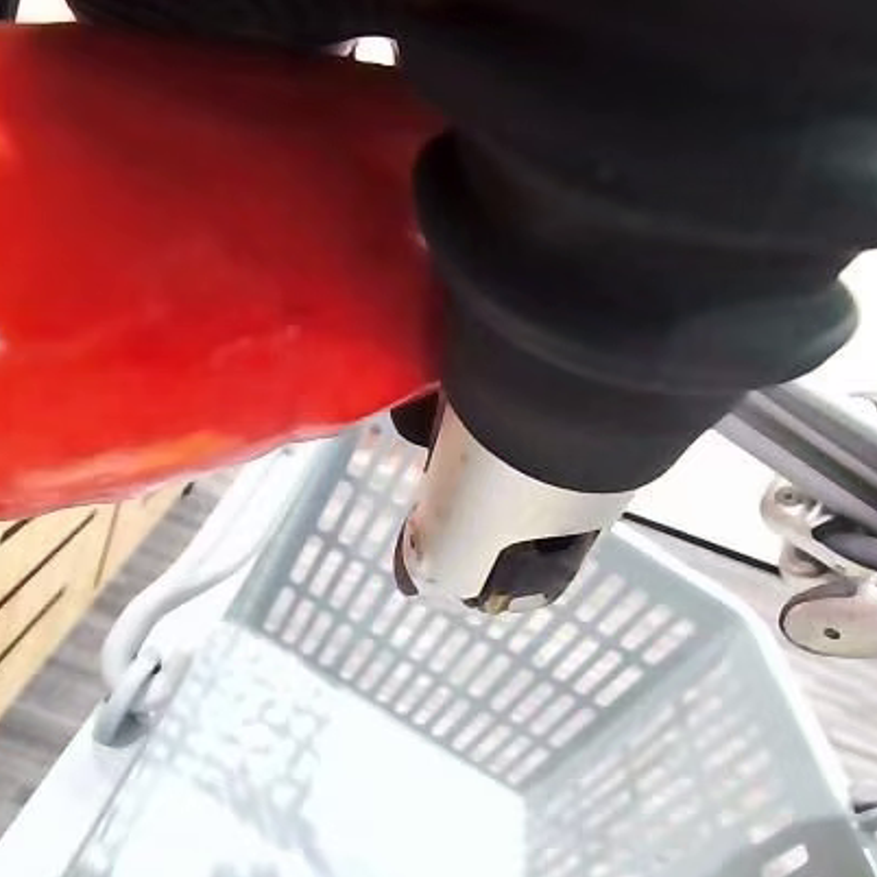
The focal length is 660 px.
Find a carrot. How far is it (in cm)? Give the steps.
Location: (49, 265)
Opposite edges: (19, 518), (73, 26)
Size in the image = √((73 - 19)² + (518 - 26)²) = 495 px
Actual size ≈ 5.2 cm
Depth = focal length × actual size / size in the image = 660 × 5.2 / 495 = 6.9 cm
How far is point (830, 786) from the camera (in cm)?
29.0
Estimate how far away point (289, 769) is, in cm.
37.4
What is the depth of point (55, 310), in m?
0.067
